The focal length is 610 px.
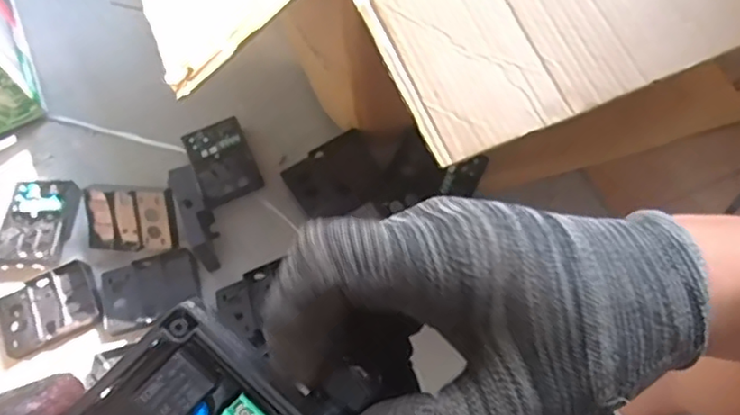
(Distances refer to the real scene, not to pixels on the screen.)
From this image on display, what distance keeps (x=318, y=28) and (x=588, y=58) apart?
33.5 centimetres

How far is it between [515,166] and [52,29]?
79.0 centimetres

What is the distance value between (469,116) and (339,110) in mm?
361

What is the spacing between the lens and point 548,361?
18.4 cm

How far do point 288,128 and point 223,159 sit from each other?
0.462 feet

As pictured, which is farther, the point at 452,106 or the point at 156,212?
the point at 156,212

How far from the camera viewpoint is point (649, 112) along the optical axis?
0.847 meters

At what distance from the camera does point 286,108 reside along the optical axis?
103.4cm

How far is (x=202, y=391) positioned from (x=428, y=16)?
0.464 meters

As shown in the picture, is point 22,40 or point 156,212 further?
point 22,40

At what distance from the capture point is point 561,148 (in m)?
0.841

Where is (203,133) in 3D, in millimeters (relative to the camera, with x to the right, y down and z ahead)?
(-242, -107, 899)

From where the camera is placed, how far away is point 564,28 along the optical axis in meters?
0.566

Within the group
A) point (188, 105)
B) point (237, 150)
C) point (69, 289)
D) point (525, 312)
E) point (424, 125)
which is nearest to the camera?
point (525, 312)

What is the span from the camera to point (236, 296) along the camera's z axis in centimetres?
79.7

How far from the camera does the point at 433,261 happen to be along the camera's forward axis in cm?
18.1

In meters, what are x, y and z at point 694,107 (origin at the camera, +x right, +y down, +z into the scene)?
(0.462, -0.142, 0.865)

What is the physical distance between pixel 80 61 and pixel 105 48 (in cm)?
4.8

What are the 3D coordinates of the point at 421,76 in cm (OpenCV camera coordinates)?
(4.6, -11.8, 54.9)

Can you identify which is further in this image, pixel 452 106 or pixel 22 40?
pixel 22 40

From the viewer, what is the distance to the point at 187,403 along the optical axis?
0.183 metres

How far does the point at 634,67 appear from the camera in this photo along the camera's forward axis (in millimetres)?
549

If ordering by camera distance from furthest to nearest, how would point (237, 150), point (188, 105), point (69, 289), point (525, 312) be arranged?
point (188, 105)
point (237, 150)
point (69, 289)
point (525, 312)
